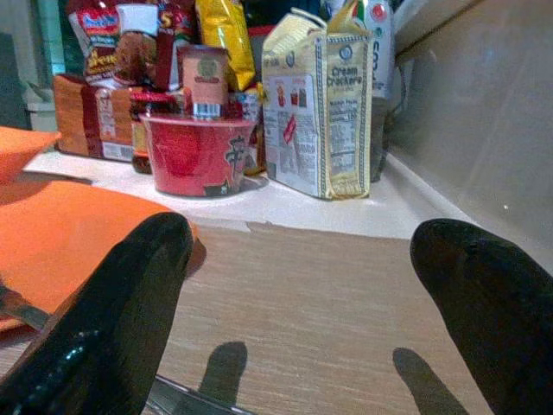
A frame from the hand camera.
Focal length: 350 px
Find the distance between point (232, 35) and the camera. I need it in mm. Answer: About 481 mm.
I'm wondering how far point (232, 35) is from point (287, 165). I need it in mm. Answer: About 198 mm.
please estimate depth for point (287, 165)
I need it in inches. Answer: About 17.9 in.
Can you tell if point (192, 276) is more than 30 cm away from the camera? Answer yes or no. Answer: No.
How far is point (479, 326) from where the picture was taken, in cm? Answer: About 7.4 cm.
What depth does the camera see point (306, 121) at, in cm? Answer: About 39.2 cm.
